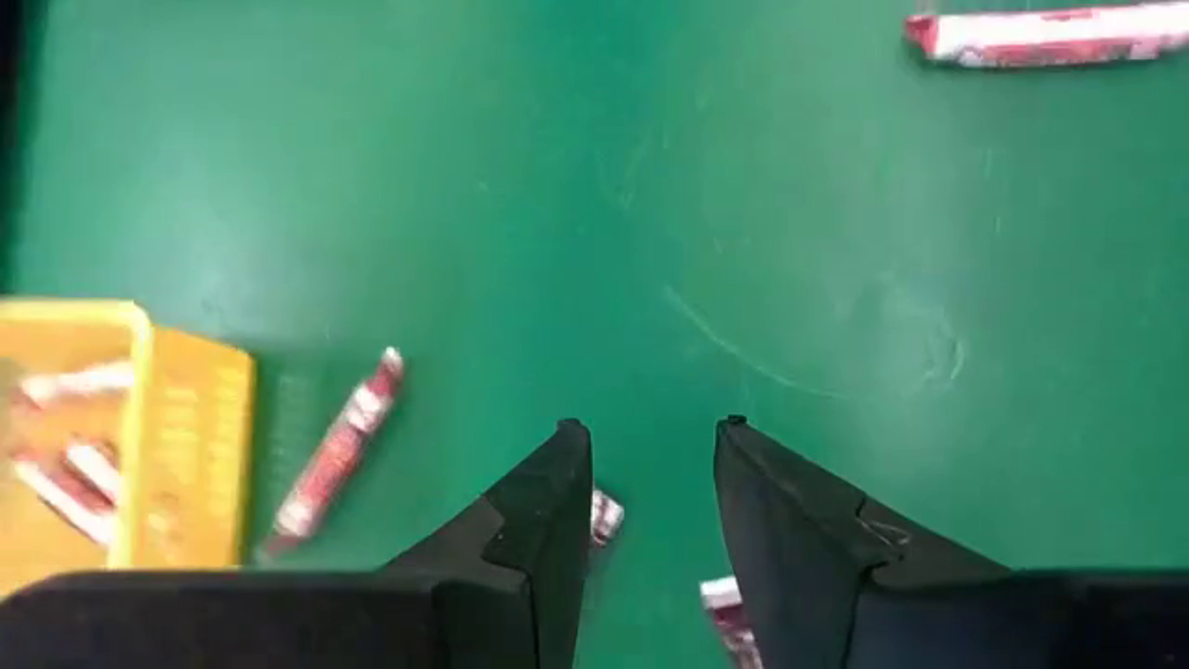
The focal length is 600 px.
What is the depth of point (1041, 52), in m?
0.172
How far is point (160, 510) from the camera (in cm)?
19.4
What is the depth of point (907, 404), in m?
0.179
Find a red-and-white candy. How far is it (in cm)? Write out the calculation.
Location: (339, 452)
Endpoints: (274, 555), (401, 356)
Size in pixels = √((401 − 274)² + (555 − 356)²) = 236 px
Real size ≈ 9.4 cm
Depth = focal length × real size / size in pixels = 600 × 9.4 / 236 = 23.9 cm
